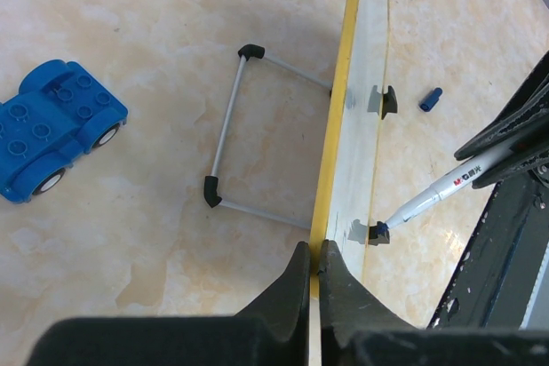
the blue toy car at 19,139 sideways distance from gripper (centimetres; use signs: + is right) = -17.7
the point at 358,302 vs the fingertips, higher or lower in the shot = lower
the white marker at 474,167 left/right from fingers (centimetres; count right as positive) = +7.6
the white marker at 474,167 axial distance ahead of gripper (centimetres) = 5.1
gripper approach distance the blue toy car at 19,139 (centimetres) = 9.1
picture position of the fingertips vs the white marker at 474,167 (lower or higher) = lower
